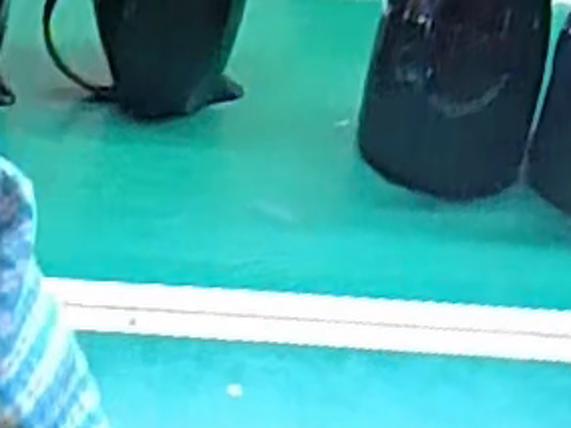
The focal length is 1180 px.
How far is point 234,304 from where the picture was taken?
75.9cm

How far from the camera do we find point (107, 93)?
980 millimetres

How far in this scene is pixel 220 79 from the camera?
3.222 ft

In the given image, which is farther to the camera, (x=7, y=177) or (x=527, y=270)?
(x=527, y=270)

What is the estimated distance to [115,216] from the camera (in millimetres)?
823

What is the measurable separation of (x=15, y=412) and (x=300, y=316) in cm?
55.4

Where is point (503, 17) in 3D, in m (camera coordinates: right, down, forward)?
(0.162, -0.148, 0.912)

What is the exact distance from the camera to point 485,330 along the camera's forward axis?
2.505 feet

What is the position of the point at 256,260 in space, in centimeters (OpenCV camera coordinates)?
(-2.1, 3.3, 84.1)

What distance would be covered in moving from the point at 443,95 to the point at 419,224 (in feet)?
0.394

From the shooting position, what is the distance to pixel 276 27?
110.1 cm

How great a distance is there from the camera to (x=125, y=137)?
0.911 metres

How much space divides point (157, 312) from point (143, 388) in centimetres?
8.9

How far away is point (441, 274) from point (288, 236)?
0.114 meters

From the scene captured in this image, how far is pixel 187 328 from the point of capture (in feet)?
2.436

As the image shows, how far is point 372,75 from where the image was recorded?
928 millimetres

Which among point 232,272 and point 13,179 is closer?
point 13,179

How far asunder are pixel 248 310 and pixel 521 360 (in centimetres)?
17.1

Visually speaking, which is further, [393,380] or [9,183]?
[393,380]

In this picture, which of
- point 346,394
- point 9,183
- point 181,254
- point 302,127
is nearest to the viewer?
point 9,183

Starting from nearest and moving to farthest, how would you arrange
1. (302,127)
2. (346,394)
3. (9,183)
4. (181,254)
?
(9,183)
(346,394)
(181,254)
(302,127)

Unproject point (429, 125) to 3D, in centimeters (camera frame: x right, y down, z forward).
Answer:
(11.3, -7.0, 95.5)

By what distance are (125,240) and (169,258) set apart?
36mm
